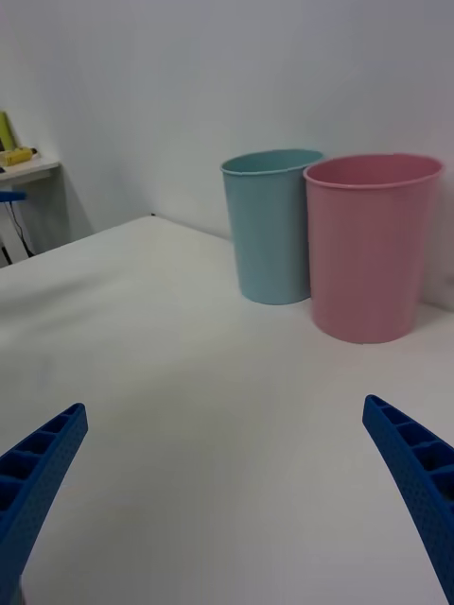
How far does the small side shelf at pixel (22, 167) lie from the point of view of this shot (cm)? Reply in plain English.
The small side shelf at pixel (22, 167) lies at roughly 163.3 cm from the camera.
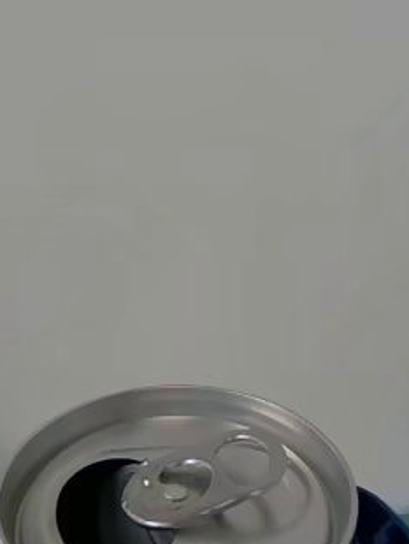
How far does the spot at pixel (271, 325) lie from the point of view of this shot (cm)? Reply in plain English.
The spot at pixel (271, 325) lies at roughly 45.7 cm from the camera.
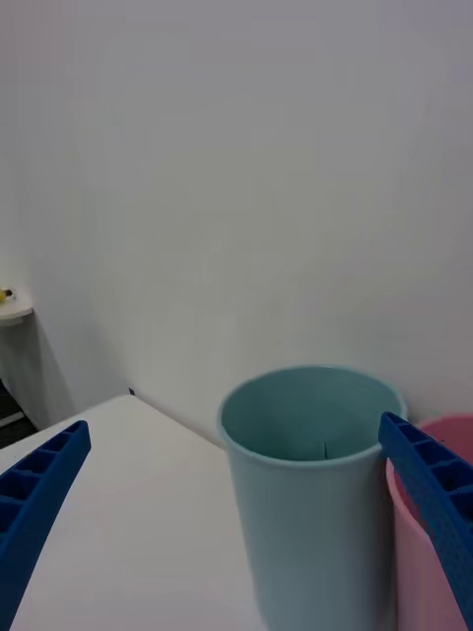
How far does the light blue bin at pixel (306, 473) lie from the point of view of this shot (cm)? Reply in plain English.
The light blue bin at pixel (306, 473) lies at roughly 27.5 cm from the camera.
